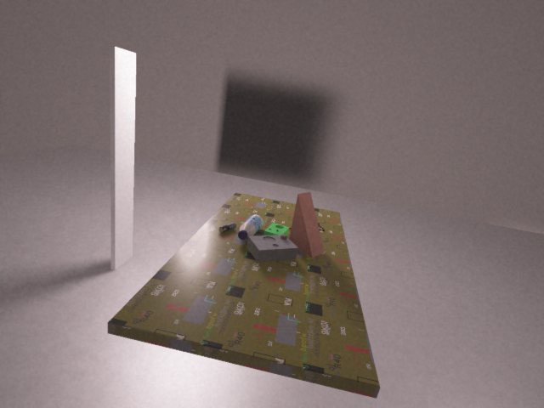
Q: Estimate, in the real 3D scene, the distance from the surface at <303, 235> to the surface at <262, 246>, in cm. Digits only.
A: 16
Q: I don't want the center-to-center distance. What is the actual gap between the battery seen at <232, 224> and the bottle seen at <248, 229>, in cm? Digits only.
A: 3
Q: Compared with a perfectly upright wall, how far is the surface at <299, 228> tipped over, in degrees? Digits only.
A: 0
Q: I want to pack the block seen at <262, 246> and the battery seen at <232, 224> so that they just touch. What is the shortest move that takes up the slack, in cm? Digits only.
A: 12
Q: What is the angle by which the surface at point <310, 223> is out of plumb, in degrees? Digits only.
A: 30
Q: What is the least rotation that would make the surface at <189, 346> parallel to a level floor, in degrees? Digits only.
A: 89
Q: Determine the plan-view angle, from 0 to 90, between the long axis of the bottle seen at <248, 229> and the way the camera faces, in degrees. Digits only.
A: 13
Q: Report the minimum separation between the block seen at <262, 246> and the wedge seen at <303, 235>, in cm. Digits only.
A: 2
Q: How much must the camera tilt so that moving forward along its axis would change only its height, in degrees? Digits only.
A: 72
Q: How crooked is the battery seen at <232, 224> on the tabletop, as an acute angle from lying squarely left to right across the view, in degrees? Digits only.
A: 57
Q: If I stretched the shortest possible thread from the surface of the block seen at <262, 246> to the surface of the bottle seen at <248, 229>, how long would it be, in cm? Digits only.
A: 2
